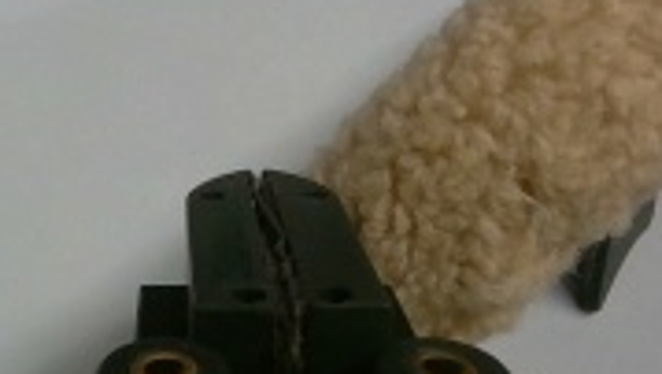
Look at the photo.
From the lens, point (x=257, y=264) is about 90 millimetres away.
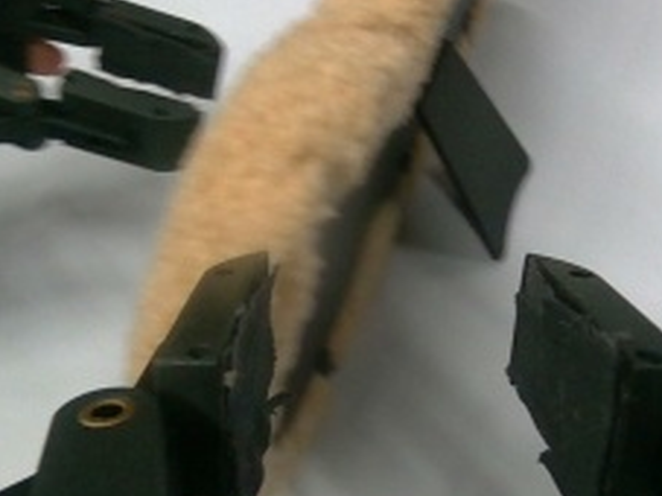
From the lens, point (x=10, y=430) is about 234 millimetres away.
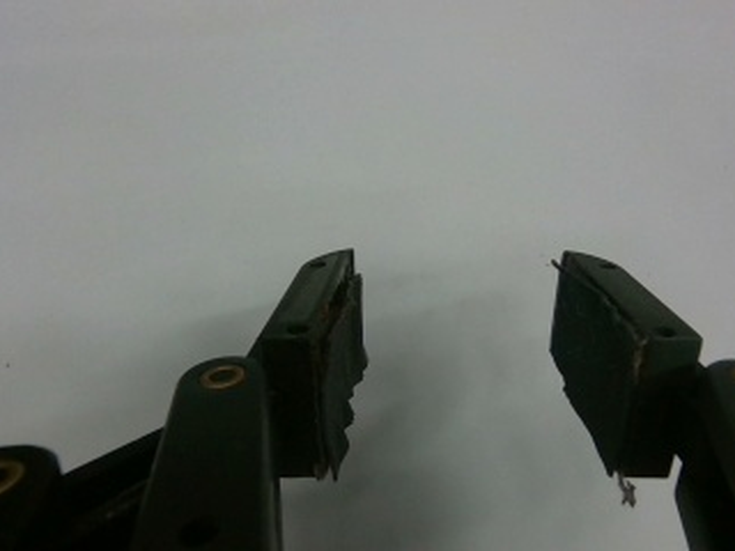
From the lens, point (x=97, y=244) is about 158 millimetres away.
